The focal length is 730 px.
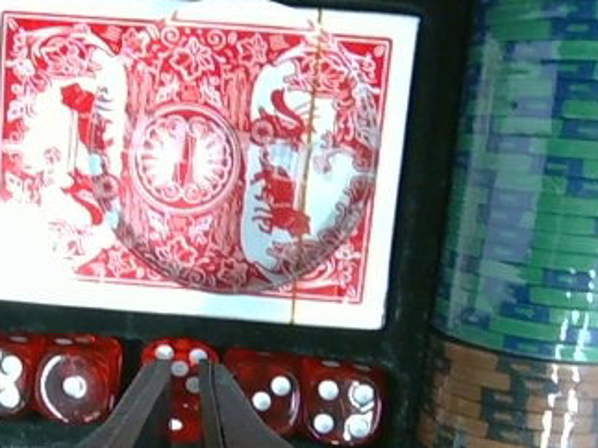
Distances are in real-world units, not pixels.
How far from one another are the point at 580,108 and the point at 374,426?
76 millimetres

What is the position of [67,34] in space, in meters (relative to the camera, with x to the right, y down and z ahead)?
(-0.047, -0.039, 0.147)

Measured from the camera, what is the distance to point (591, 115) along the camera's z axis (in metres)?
0.14

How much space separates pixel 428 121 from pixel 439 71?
0.033 ft

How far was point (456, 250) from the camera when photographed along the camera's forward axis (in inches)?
6.00

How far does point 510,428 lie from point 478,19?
0.08 meters

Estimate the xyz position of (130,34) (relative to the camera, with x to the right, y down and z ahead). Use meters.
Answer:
(-0.034, -0.038, 0.148)

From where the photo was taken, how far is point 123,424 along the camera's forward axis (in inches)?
3.92

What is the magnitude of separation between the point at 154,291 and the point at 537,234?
0.08 meters

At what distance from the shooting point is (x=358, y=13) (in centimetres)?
15.2

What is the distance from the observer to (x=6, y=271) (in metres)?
0.15

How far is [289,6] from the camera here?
0.15 metres

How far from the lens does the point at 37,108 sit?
14.7 centimetres

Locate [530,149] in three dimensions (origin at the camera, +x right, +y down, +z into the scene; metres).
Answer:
(0.041, -0.013, 0.141)

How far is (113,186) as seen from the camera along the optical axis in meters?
0.15

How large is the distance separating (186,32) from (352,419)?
89 millimetres

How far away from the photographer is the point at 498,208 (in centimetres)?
14.5

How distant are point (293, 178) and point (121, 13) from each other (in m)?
0.05
